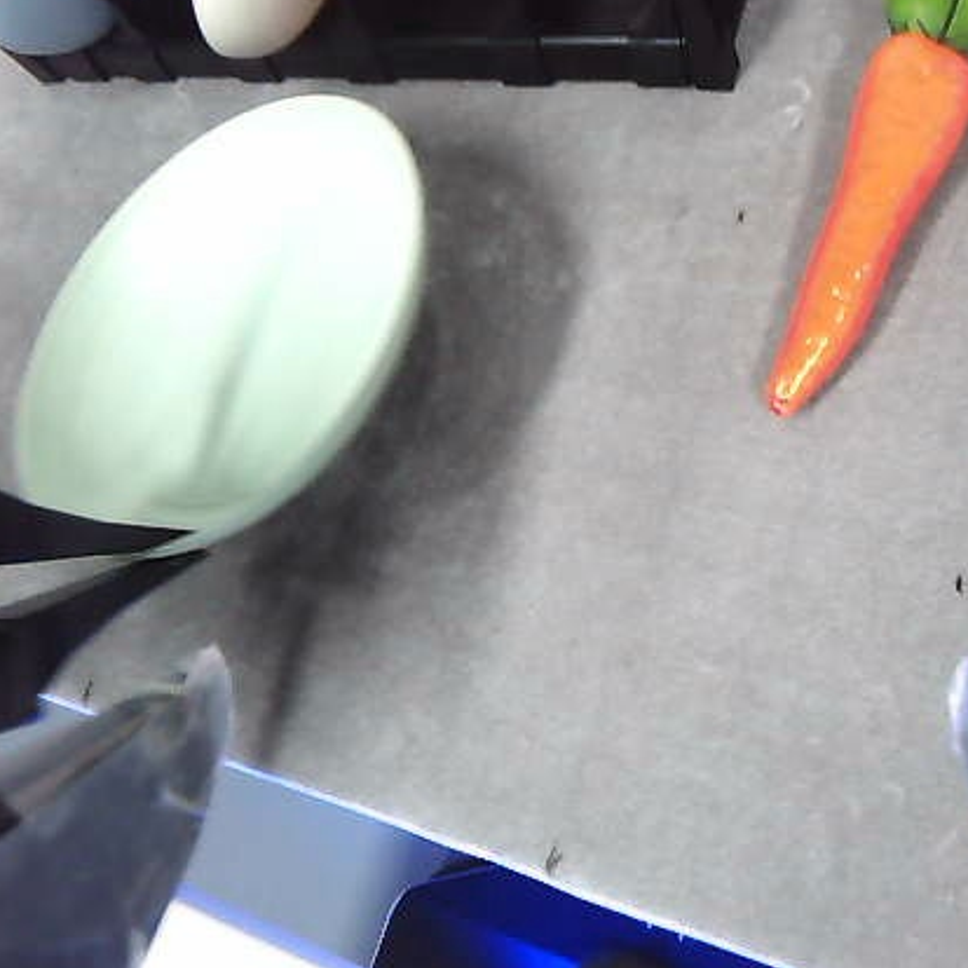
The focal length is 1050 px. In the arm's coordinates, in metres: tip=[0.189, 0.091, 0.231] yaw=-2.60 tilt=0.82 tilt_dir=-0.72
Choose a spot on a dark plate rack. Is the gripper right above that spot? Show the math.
Dark plate rack: pixel (521, 5)
Going straight down, the gripper lands at: (812, 837)
Offset right in the picture ~ -0.090 m
Offset up in the picture ~ 0.324 m
Picture right, in the arm's axes = (cos(yaw), sin(yaw)) = (cos(-2.60), sin(-2.60)) = (-0.857, -0.516)
Picture up, in the arm's axes = (-sin(yaw), cos(yaw)) = (0.516, -0.857)
Move = offset right * picture right + offset up * picture up = -0.090 * (-0.857, -0.516) + 0.324 * (0.516, -0.857) = (0.244, -0.231) m
Goal = tip + move = (0.189, 0.091) + (0.244, -0.231) = (0.433, -0.140) m
Length of the move = sqrt(0.244**2 + (-0.231)**2) = 0.336 m
Lined up (within 0.02 m)? 0.336 >= 0.02, so no
